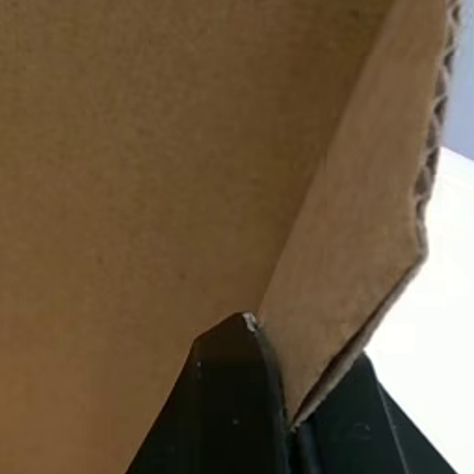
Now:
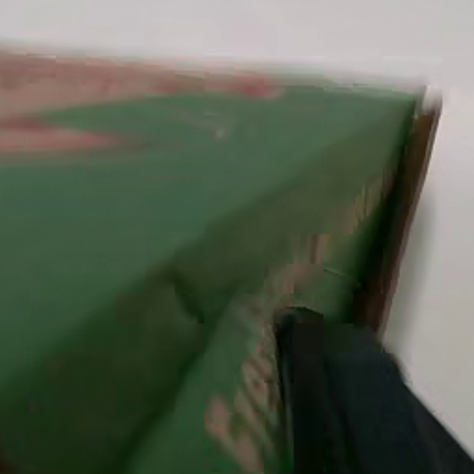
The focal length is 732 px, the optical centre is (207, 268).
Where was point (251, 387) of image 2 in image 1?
moved
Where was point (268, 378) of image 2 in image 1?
moved
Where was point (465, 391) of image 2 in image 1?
out of view
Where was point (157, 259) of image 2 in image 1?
moved
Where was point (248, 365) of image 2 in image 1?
moved
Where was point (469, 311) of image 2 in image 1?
out of view
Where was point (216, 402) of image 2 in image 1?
moved
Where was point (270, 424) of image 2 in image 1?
moved
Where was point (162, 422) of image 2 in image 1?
on the gripper
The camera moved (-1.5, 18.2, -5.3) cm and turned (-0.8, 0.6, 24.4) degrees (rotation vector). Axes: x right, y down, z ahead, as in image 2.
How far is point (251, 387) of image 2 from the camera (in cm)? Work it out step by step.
Same point in image 1: it moved, so can't triangulate
Depth ≈ 7.4 cm
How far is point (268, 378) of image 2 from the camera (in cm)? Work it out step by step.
Same point in image 1: it moved, so can't triangulate
Depth ≈ 7.6 cm
